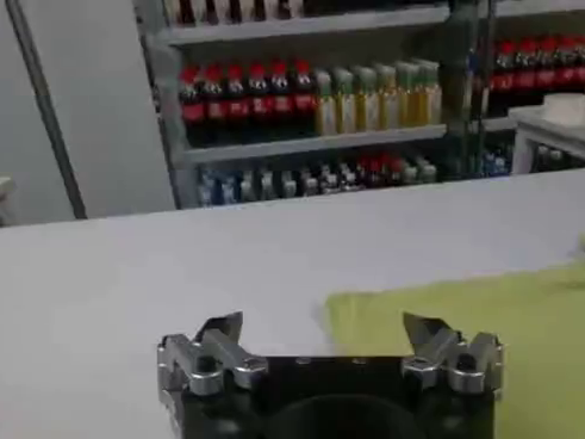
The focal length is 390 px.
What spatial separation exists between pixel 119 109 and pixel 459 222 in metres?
1.702

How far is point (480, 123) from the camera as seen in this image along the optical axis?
1.235 m

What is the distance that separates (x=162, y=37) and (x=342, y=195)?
86.8 centimetres

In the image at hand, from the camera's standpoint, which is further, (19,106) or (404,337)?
(19,106)

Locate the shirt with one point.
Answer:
(539, 322)

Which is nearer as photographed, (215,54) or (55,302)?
(55,302)

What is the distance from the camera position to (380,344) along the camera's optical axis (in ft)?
1.028

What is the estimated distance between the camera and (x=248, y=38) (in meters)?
1.462

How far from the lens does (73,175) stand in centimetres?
188.8

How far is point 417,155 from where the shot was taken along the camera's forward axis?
152.4cm

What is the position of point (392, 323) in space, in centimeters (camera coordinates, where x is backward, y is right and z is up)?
(-33.5, 8.6, -9.0)

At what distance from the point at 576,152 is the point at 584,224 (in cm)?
64.0

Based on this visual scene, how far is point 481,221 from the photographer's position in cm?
50.3

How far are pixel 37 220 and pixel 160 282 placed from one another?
1877 millimetres

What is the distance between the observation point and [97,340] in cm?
35.4

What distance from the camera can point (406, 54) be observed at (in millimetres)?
1548

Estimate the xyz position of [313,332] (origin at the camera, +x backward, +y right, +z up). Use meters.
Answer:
(-0.338, 0.019, -0.097)

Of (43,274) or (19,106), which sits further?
(19,106)
